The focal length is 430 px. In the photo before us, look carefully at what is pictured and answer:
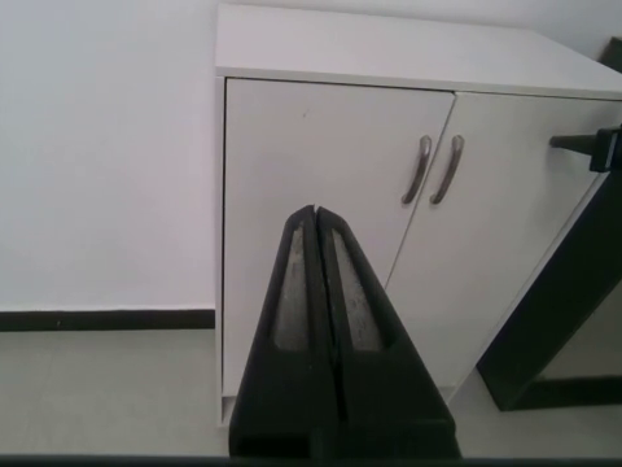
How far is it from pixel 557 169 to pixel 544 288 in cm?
45.1

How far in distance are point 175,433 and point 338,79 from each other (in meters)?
0.886

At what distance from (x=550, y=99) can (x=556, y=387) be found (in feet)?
2.848

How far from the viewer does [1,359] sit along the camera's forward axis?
102.1cm

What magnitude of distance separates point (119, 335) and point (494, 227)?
0.963 m

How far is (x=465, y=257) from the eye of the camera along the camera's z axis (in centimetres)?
72.3

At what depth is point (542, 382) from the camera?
108.5 centimetres

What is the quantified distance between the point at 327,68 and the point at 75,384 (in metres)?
0.982

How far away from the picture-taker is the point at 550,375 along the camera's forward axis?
41.64 inches

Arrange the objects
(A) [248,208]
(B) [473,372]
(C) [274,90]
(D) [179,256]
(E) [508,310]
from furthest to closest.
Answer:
(B) [473,372] > (D) [179,256] > (E) [508,310] > (A) [248,208] > (C) [274,90]

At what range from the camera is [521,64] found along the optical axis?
0.611 metres

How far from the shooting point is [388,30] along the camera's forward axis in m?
0.663

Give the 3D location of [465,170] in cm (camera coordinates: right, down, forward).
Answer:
(21.2, -8.7, 60.3)

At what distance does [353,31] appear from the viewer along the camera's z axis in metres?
0.631

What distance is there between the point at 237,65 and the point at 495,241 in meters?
0.498

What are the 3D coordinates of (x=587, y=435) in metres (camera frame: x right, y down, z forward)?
(0.735, 0.539, 1.175)

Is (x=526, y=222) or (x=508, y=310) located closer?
(x=526, y=222)

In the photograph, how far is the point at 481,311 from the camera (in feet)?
2.753

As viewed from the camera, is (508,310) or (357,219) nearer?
(357,219)

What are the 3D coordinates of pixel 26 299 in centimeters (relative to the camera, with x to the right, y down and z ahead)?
(-72.6, 16.7, 102.7)

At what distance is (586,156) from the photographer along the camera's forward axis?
631mm

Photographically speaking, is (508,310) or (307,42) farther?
(508,310)

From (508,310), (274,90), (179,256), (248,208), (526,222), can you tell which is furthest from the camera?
(179,256)
